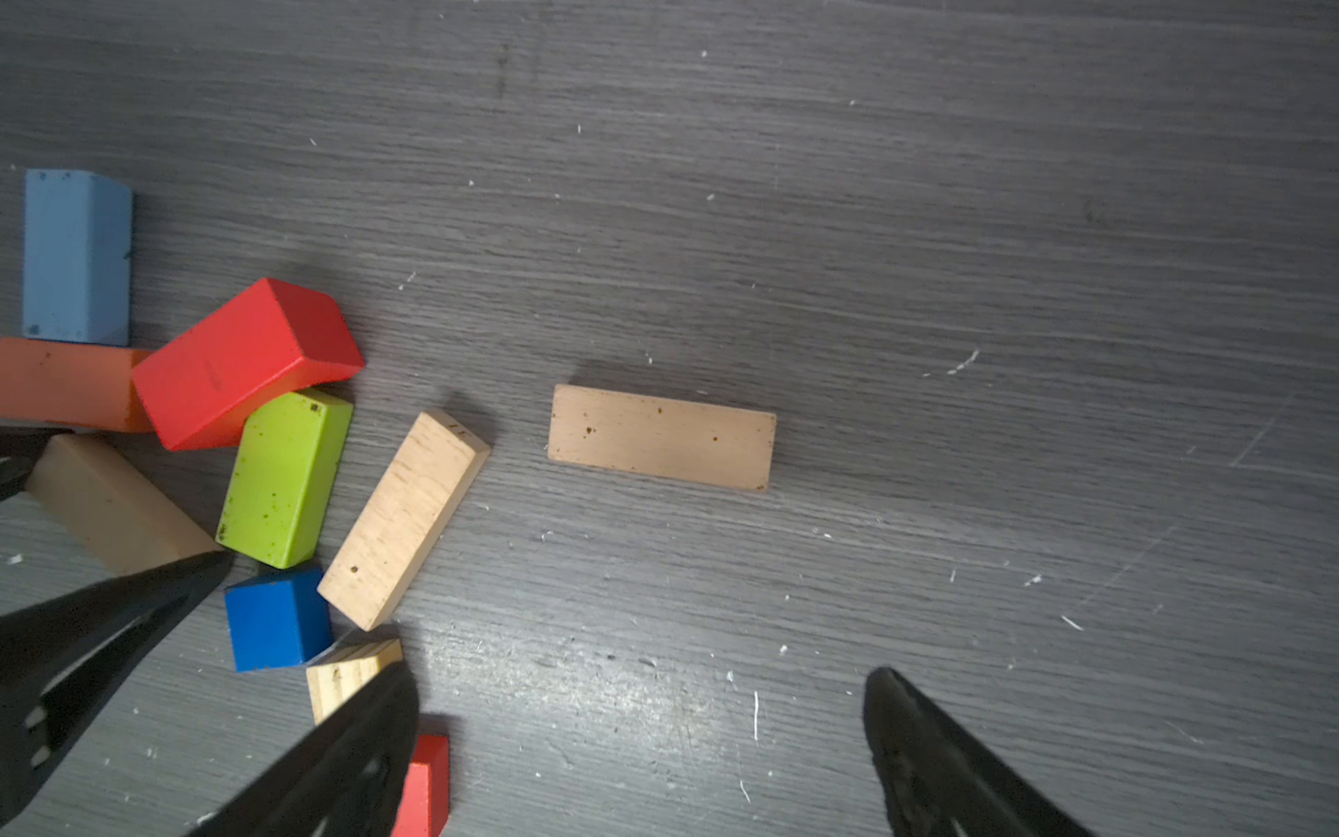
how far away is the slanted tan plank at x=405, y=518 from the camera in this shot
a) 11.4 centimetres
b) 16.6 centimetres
b)
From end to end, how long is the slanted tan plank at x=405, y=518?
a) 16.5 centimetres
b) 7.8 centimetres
b)
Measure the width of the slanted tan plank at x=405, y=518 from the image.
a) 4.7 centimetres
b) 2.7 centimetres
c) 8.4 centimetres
b)
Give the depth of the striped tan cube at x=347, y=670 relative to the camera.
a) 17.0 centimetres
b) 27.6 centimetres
a)
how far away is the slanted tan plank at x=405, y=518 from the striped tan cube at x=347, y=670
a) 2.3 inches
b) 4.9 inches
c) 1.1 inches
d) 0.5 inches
a)
